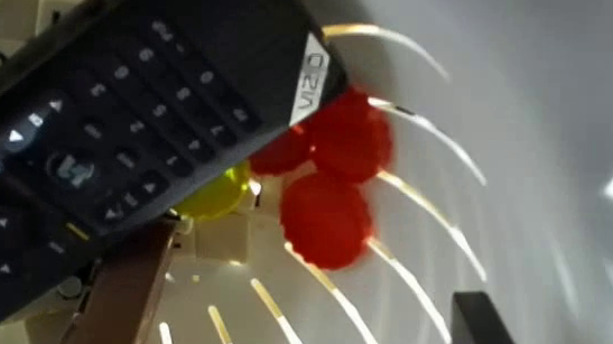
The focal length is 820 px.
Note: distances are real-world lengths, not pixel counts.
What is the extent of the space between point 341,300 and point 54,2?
0.412 feet

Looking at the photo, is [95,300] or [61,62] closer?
[61,62]

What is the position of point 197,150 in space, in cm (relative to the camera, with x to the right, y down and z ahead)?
(-2.9, -0.5, 21.7)

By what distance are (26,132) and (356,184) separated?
9.9 centimetres

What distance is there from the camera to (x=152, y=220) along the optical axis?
0.25 meters

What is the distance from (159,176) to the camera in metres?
0.22

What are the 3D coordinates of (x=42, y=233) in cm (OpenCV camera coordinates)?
(-7.2, 1.7, 22.5)

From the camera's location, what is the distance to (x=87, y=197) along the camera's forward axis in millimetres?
220

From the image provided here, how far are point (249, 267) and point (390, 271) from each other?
0.06 m

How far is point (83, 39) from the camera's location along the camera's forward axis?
19.5 centimetres

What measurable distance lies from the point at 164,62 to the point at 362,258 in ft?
0.31

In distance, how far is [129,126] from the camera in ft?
0.69

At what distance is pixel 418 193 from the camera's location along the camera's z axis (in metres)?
0.23

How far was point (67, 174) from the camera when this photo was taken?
21.5cm

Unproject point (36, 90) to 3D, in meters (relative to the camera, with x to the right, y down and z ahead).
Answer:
(-0.065, -0.019, 0.200)

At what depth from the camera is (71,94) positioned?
20.3 cm

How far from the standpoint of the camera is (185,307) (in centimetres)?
29.1

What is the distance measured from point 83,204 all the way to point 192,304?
82mm

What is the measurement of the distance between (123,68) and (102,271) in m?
0.07
